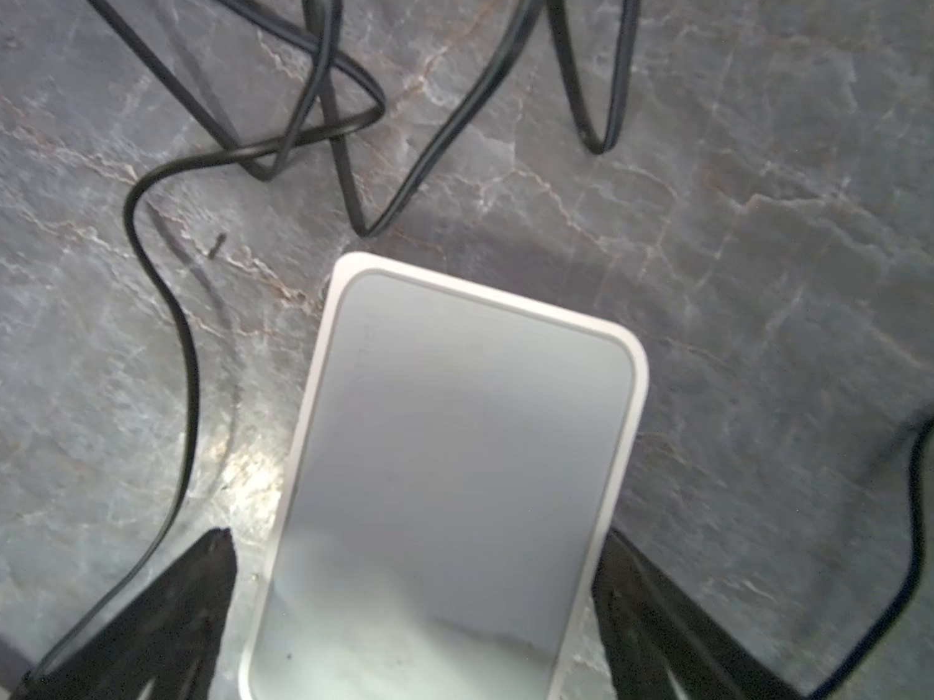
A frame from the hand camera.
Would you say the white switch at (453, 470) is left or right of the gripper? right
